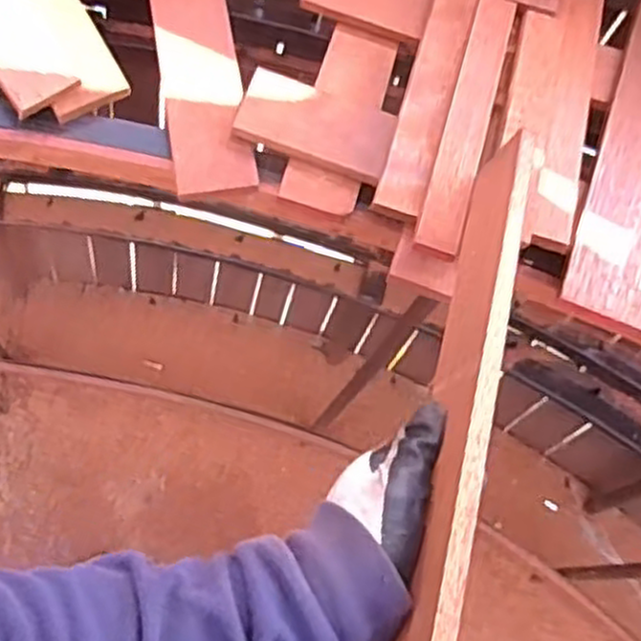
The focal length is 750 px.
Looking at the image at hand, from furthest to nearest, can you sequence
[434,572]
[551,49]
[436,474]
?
[551,49], [436,474], [434,572]

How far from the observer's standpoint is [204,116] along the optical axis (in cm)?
59.4

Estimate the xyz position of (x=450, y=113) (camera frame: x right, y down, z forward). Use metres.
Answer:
(0.096, -0.159, 0.585)

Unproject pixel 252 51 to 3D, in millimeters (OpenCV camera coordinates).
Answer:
(-91, -351, 956)

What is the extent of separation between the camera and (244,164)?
59.6 centimetres

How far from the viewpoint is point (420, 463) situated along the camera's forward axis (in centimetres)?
43.2

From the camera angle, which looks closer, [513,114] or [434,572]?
[434,572]

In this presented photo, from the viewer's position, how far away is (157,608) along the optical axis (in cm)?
36.5

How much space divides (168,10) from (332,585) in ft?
1.566

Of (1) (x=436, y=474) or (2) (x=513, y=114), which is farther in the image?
(2) (x=513, y=114)

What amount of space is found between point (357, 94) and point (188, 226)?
0.639 meters

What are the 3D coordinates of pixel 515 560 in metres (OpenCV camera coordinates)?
(0.320, 0.404, 1.363)

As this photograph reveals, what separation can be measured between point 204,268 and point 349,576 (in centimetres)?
103.3

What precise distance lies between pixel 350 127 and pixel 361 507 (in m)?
0.318

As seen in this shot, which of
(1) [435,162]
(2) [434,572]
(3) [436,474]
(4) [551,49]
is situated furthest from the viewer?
(4) [551,49]

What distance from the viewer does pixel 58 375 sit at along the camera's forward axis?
1327 mm

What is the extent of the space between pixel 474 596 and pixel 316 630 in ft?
3.323

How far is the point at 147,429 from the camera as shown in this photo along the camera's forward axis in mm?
1333

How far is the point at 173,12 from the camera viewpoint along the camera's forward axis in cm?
61.7

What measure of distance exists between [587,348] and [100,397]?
81.7 cm

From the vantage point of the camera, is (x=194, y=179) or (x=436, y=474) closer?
(x=436, y=474)

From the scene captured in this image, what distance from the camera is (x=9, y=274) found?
1.327 meters

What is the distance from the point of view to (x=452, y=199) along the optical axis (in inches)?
21.87
